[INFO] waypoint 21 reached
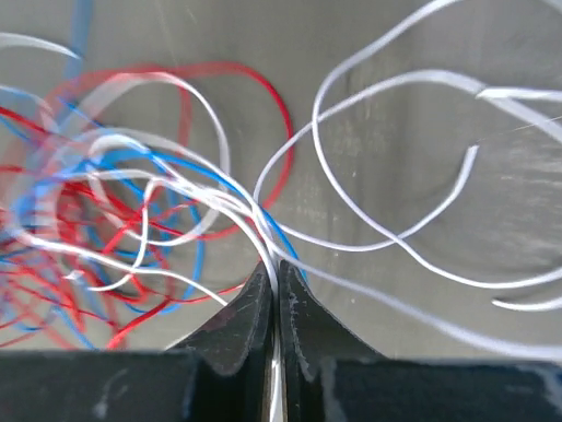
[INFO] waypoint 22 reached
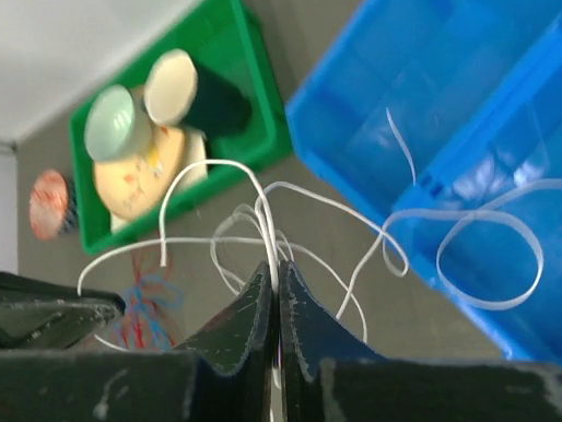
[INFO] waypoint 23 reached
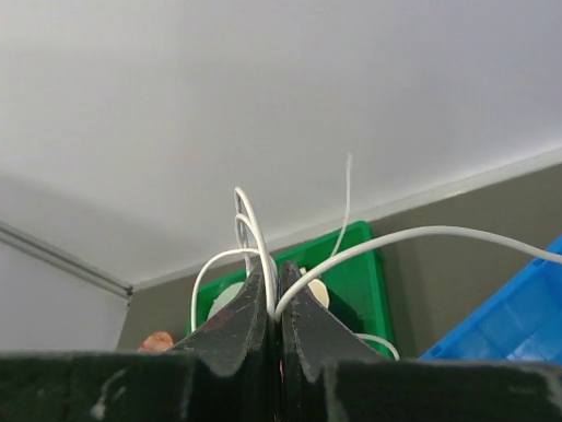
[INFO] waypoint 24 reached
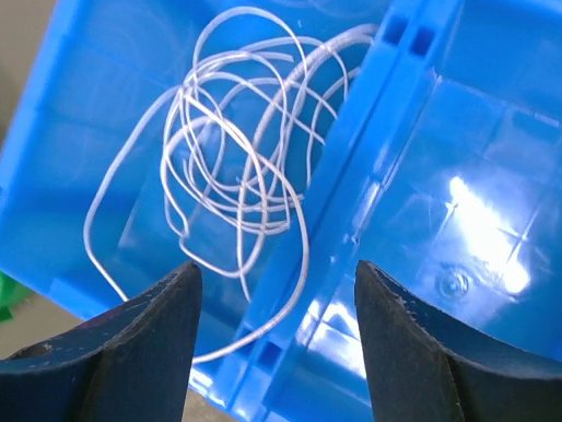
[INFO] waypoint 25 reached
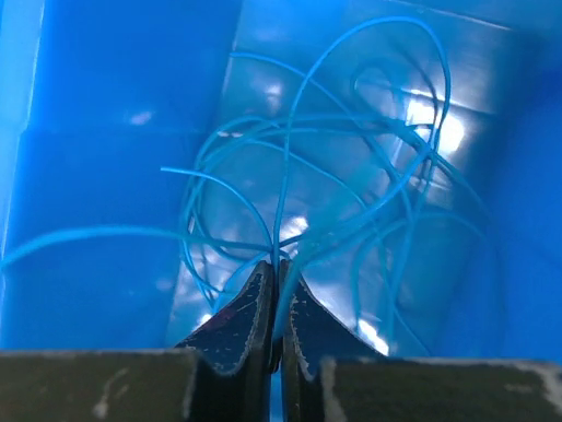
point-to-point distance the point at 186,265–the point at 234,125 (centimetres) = 7.1
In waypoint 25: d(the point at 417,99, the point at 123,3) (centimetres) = 11.9
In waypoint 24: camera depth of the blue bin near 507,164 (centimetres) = 24.5
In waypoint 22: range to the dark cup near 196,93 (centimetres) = 46.6
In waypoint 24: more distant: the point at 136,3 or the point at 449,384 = point at 136,3
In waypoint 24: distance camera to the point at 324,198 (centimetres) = 16.4
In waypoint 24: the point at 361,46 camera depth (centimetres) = 26.1
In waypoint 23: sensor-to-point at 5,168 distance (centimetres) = 77.4
